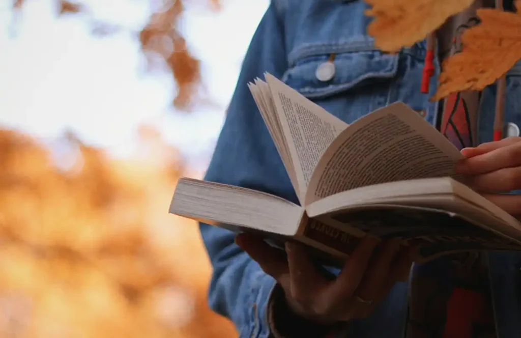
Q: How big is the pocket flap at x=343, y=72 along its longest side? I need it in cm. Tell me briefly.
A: It's 13.0 cm long.
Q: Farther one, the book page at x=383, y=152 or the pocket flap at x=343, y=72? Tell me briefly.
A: The more distant is the pocket flap.
